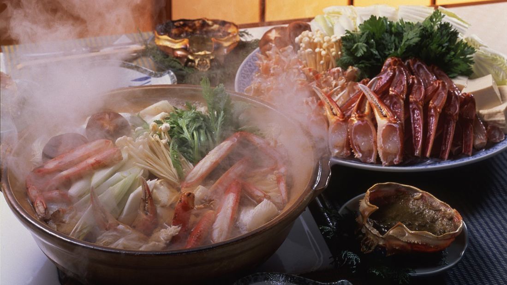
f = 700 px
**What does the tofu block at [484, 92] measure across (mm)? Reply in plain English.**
I'd estimate 53 mm.

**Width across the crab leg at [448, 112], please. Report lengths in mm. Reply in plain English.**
Roughly 21 mm.

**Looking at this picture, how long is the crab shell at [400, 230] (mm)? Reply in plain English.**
It measures roughly 116 mm.

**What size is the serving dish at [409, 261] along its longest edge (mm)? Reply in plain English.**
I make the serving dish at [409, 261] about 150 mm.

